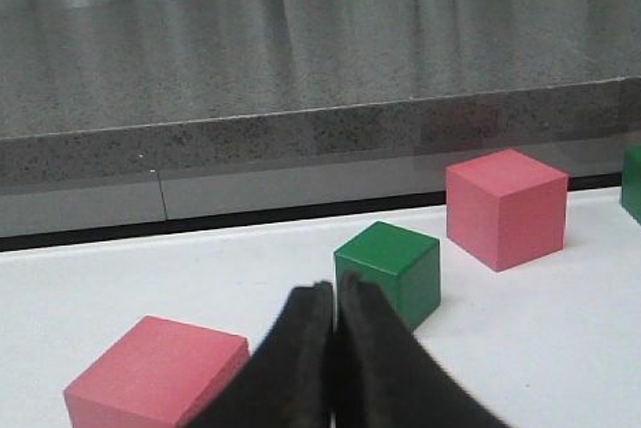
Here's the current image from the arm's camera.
breadth of the pink cube at (x=504, y=196) ... 0.082 m.
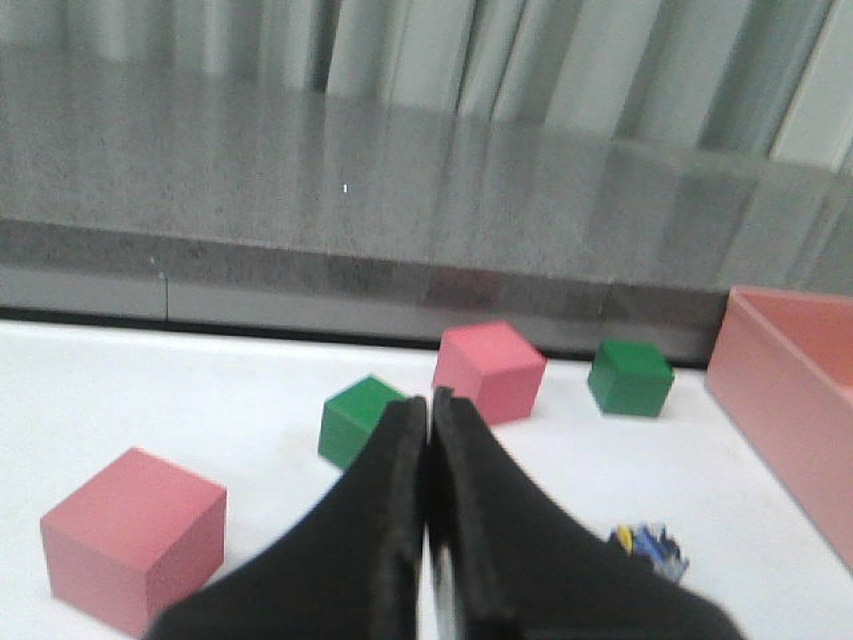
breadth of the green cube at (x=629, y=380) ... 0.069 m.
